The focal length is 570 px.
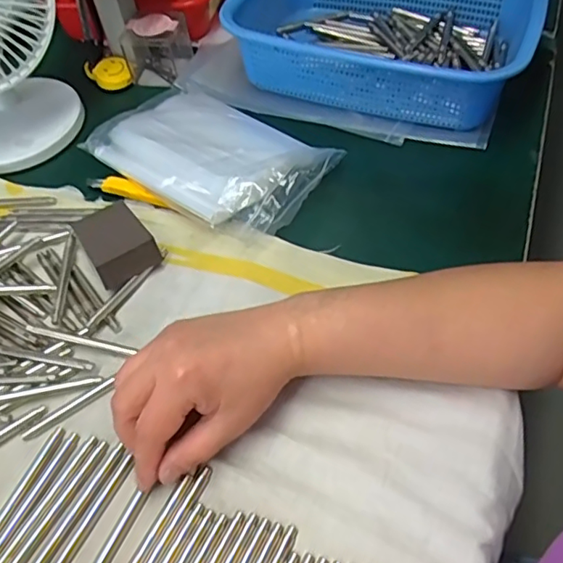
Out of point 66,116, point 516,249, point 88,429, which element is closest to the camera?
point 88,429

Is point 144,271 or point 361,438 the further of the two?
point 144,271

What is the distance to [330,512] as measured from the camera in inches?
13.42

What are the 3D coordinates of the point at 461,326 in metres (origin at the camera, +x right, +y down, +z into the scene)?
(0.110, 0.027, 0.347)

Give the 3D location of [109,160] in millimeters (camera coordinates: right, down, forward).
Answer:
(-160, -113, 530)

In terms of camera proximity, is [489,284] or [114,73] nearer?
[489,284]

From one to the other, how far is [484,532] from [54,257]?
1.260ft

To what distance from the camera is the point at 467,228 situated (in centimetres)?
47.1

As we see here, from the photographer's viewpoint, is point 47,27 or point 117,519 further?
point 47,27

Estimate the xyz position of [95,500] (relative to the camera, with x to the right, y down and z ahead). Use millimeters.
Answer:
(-118, 139, 360)

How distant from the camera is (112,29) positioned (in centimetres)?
62.1

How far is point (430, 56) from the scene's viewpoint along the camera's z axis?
0.572 m

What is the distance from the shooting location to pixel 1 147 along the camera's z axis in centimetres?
56.4

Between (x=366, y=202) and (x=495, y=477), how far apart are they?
0.248 m

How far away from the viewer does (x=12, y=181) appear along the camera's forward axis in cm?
55.9

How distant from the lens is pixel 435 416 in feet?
1.218

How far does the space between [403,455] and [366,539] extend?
2.24 inches

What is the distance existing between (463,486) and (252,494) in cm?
12.8

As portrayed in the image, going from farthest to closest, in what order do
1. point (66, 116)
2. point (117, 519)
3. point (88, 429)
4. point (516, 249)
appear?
point (66, 116) > point (516, 249) > point (88, 429) > point (117, 519)

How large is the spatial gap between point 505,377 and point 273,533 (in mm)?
171

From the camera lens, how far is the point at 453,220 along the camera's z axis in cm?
47.6

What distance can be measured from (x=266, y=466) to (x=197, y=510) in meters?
0.049

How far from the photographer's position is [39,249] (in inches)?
19.36
